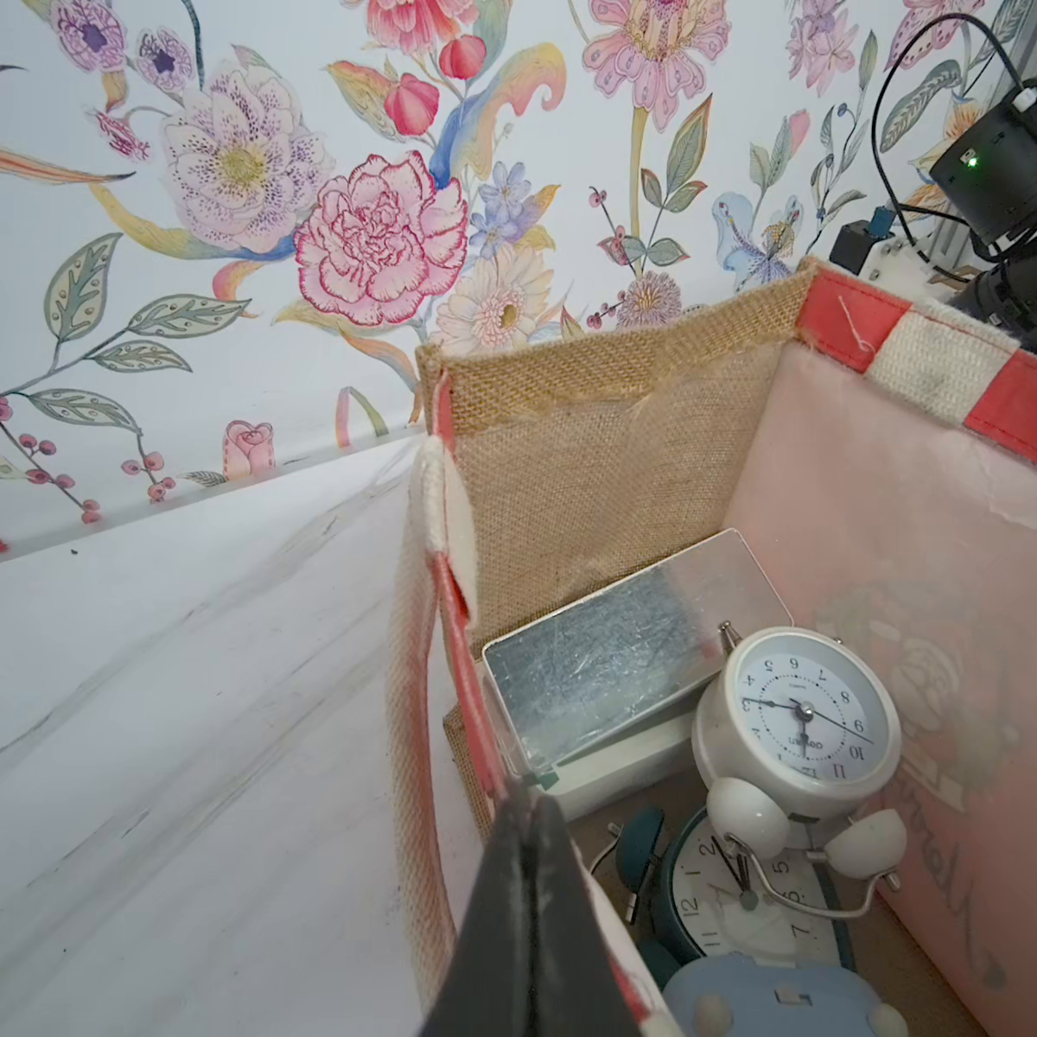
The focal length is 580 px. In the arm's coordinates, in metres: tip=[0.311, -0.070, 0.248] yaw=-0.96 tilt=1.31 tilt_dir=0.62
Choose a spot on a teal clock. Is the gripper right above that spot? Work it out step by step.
Teal clock: at (723, 888)
Going straight down, the gripper lands: below the picture
Gap right in the picture: about 0.071 m
Gap up in the picture: about 0.041 m
Picture right, in the arm's axes = (cos(yaw), sin(yaw)) = (cos(-0.96), sin(-0.96)) = (0.574, -0.819)
Picture up, in the arm's axes = (-sin(yaw), cos(yaw)) = (0.819, 0.574)
Move = gap right * picture right + gap up * picture up = 0.071 * (0.574, -0.819) + 0.041 * (0.819, 0.574) = (0.074, -0.035) m
Goal = tip + move = (0.311, -0.070) + (0.074, -0.035) = (0.385, -0.105) m
Length of the move = sqrt(0.074^2 + (-0.035)^2) = 0.082 m
Lined up (within 0.02 m)? 0.082 >= 0.02, so no
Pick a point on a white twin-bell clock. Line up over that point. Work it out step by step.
White twin-bell clock: at (801, 718)
Going straight down, the gripper lands: below the picture
Gap right in the picture: about 0.104 m
Gap up in the picture: about 0.082 m
Picture right, in the arm's axes = (cos(yaw), sin(yaw)) = (cos(-0.96), sin(-0.96)) = (0.574, -0.819)
Picture up, in the arm's axes = (-sin(yaw), cos(yaw)) = (0.819, 0.574)
Move = gap right * picture right + gap up * picture up = 0.104 * (0.574, -0.819) + 0.082 * (0.819, 0.574) = (0.127, -0.038) m
Goal = tip + move = (0.311, -0.070) + (0.127, -0.038) = (0.438, -0.108) m
Length of the move = sqrt(0.127^2 + (-0.038)^2) = 0.133 m
Lined up already (within 0.02 m)? 0.133 >= 0.02, so no
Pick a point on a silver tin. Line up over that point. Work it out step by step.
Silver tin: at (607, 664)
Going straight down, the gripper lands: below the picture
Gap right in the picture: about 0.031 m
Gap up in the picture: about 0.125 m
Picture right, in the arm's axes = (cos(yaw), sin(yaw)) = (cos(-0.96), sin(-0.96)) = (0.574, -0.819)
Picture up, in the arm's axes = (-sin(yaw), cos(yaw)) = (0.819, 0.574)
Move = gap right * picture right + gap up * picture up = 0.031 * (0.574, -0.819) + 0.125 * (0.819, 0.574) = (0.120, 0.046) m
Goal = tip + move = (0.311, -0.070) + (0.120, 0.046) = (0.431, -0.024) m
Length of the move = sqrt(0.120^2 + 0.046^2) = 0.129 m
Lined up already (within 0.02 m)? 0.129 >= 0.02, so no
